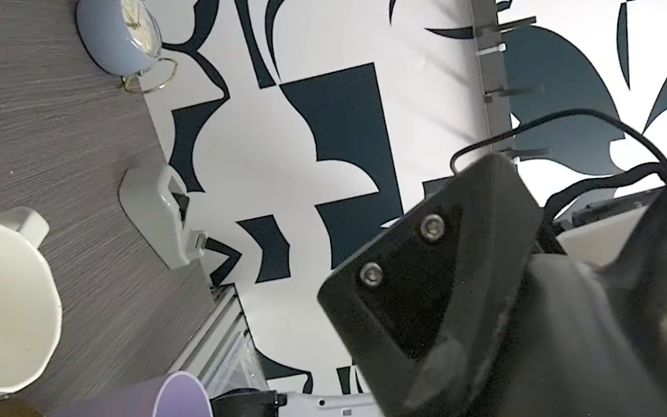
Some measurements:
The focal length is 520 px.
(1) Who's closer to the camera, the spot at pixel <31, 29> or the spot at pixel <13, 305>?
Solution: The nearer one is the spot at pixel <13, 305>.
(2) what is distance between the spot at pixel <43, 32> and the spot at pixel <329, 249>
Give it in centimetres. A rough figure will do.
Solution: Best guess: 42 cm.
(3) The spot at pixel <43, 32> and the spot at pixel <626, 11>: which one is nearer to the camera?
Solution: Should be the spot at pixel <43, 32>.
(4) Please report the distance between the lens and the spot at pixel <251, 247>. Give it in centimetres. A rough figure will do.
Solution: The depth is 81 cm.
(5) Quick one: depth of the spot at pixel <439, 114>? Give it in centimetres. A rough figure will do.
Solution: I'd say 72 cm.
